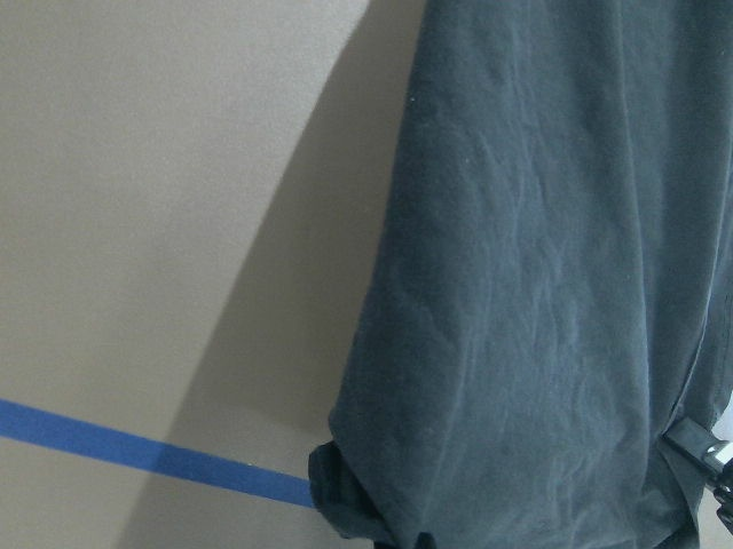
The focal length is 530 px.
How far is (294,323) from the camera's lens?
0.20 meters

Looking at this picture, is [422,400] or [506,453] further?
[506,453]

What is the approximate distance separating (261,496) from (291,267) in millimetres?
86

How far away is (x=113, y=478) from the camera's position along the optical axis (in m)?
0.17

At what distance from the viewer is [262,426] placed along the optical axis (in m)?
0.19

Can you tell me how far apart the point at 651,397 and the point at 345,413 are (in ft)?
0.84

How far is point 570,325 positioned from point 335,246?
14.6 cm

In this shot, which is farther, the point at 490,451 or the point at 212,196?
the point at 490,451

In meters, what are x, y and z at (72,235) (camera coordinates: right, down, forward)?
(-0.086, -0.012, 0.155)

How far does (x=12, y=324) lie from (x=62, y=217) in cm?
3.3

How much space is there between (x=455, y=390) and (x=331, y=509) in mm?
57

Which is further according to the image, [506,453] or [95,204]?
[506,453]

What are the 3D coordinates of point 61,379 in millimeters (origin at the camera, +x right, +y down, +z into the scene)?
(-90, 30, 157)

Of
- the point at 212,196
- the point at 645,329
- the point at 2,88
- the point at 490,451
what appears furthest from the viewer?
the point at 645,329

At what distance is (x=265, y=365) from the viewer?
0.19 metres

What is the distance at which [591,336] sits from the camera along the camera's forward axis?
11.40 inches

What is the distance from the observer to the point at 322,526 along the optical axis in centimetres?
21.3

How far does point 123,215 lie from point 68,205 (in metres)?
0.01

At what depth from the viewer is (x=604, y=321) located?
11.50 inches

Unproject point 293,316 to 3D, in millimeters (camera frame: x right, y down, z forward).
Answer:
(-27, 14, 196)

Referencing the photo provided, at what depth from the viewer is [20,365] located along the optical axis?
151 millimetres

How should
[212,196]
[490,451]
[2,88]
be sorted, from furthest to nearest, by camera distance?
[490,451] > [212,196] > [2,88]

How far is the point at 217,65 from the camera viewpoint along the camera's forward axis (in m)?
0.17
